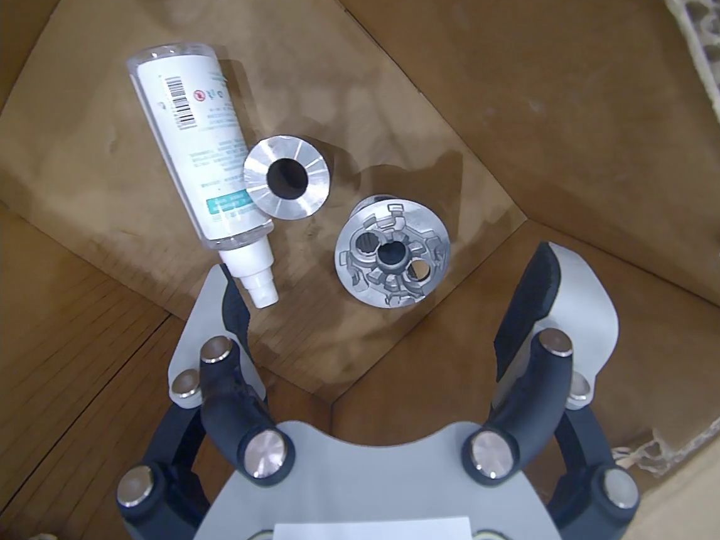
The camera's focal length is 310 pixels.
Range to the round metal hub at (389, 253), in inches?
6.2 inches, roughly.

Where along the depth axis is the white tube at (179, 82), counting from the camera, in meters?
It's 0.128 meters away.

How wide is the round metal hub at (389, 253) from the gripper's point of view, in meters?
Something like 0.058 meters.

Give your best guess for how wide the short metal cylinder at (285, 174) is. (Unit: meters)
About 0.039 meters.

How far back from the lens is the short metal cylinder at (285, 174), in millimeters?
Around 144 millimeters.

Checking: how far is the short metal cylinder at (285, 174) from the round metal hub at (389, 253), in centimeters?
The distance is about 6.4 centimeters.

